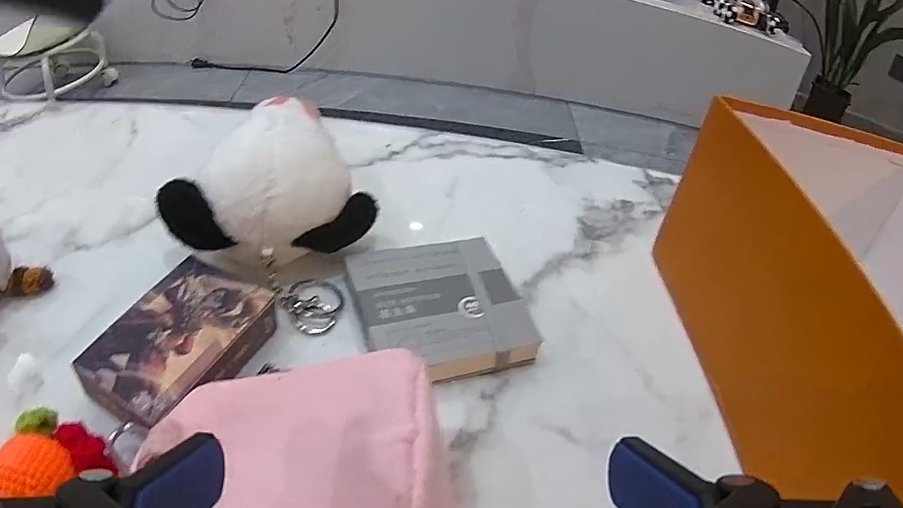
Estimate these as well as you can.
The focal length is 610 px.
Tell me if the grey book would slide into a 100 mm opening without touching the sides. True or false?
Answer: true
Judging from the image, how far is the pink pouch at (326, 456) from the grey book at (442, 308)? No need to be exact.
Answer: Estimated: 122 mm.
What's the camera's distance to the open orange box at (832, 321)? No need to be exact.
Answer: 205 mm or so.
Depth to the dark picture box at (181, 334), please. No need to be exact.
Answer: 257 mm, roughly.
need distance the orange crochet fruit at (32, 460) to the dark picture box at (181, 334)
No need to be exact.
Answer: I get 91 mm.
